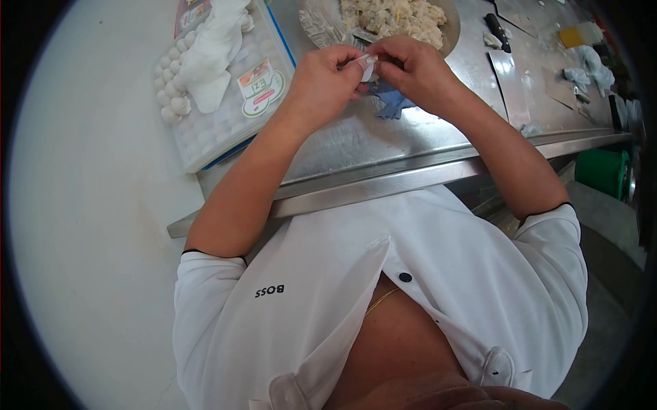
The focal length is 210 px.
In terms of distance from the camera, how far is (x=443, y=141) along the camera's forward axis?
384 mm

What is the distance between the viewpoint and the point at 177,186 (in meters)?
0.359

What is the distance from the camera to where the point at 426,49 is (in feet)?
0.528

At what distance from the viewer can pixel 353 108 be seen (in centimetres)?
38.6

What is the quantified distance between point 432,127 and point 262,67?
0.346 m

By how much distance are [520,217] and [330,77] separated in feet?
1.000

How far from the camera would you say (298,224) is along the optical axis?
0.280 m

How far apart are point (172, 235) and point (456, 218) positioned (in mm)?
496

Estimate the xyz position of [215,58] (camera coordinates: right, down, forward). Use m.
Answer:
(-0.208, -0.249, 0.271)

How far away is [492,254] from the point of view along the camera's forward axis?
156 millimetres

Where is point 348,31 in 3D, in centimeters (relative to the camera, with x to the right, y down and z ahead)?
(3.3, -33.5, 32.5)

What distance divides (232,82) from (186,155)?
179mm

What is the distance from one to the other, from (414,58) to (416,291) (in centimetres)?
22.0

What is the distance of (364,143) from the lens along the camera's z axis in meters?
0.404

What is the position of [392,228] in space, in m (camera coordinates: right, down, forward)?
(0.062, 0.031, 0.208)

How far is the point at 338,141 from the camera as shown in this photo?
1.343ft

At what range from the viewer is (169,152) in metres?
0.340
